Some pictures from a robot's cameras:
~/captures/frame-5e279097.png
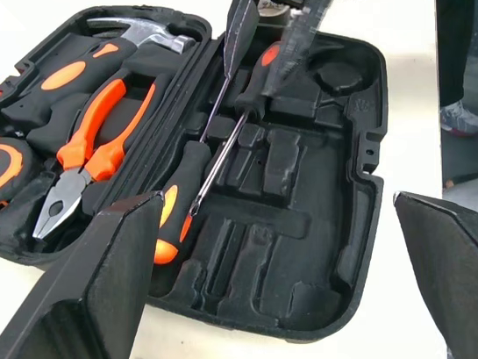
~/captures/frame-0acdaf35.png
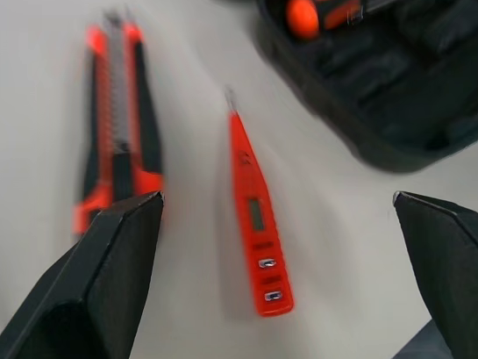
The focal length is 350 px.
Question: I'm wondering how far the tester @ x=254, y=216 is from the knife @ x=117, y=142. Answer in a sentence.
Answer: Going straight from the knife @ x=117, y=142 to the tester @ x=254, y=216 covers 7.5 cm.

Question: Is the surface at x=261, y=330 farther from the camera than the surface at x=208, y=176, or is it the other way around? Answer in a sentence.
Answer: In terms of distance to the camera, between the surface at x=261, y=330 and the surface at x=208, y=176 the larger belongs to the surface at x=208, y=176.

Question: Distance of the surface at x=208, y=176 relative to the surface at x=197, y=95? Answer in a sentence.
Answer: The distance of the surface at x=197, y=95 from the surface at x=208, y=176 is about 4.9 cm.

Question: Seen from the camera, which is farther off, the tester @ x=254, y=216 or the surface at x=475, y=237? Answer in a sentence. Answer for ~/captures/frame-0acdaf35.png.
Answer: Between the tester @ x=254, y=216 and the surface at x=475, y=237, the greater distance from the camera belongs to the tester @ x=254, y=216.

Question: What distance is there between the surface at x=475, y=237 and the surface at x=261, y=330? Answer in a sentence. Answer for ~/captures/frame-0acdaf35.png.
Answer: The straight-line distance between the surface at x=475, y=237 and the surface at x=261, y=330 is 10.3 cm.

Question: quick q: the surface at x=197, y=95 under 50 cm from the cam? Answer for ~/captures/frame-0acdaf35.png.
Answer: yes

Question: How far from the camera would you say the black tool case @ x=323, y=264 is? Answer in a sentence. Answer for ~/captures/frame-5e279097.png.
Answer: The black tool case @ x=323, y=264 is at a depth of 19.7 cm.

